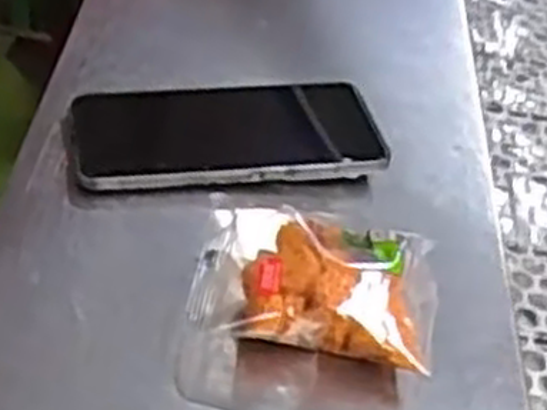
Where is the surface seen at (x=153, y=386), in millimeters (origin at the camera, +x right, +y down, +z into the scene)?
(-49, 74, 414)

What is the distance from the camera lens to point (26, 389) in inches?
15.65

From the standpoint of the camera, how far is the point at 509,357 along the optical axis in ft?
1.498

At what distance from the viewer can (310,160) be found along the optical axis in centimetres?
52.3

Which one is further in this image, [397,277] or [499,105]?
[499,105]

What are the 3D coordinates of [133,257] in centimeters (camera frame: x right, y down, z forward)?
(-6.5, 2.4, 46.9)

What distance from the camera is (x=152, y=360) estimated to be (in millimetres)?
423

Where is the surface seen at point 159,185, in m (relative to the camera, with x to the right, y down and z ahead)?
(-0.056, -0.010, 0.499)

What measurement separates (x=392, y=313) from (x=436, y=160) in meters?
0.153

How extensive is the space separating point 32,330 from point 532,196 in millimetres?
306

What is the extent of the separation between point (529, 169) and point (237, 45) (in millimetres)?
190

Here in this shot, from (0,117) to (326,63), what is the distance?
0.358 meters

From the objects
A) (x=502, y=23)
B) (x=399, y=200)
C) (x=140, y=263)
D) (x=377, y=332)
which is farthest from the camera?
(x=502, y=23)

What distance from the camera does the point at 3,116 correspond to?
0.846m

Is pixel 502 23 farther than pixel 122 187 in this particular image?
Yes

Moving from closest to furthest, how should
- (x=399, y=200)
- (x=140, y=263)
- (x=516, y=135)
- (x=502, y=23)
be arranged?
(x=140, y=263) < (x=399, y=200) < (x=516, y=135) < (x=502, y=23)

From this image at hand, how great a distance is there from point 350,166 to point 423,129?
72 millimetres

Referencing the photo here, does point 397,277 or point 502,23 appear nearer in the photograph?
point 397,277

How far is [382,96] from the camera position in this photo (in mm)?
596

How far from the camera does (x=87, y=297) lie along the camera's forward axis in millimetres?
444

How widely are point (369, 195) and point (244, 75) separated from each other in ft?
0.360

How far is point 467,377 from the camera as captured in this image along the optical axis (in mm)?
444

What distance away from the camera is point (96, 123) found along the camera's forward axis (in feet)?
1.721
